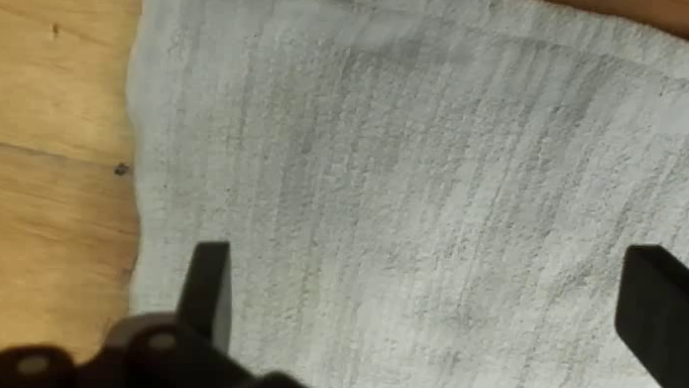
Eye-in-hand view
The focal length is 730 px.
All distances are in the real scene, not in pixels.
The distance from the spot at <504, 6> to the spot at <141, 348> is 18.0 centimetres.
In this image, the depth of the spot at <141, 348> is roughly 11.2 centimetres.
In this image, the depth of the spot at <557, 84> is roughly 26.0 centimetres.
In camera coordinates, the spot at <488, 83> has a depth of 25.6 centimetres.
From the lens, the spot at <135, 191> is about 26.0 centimetres away.
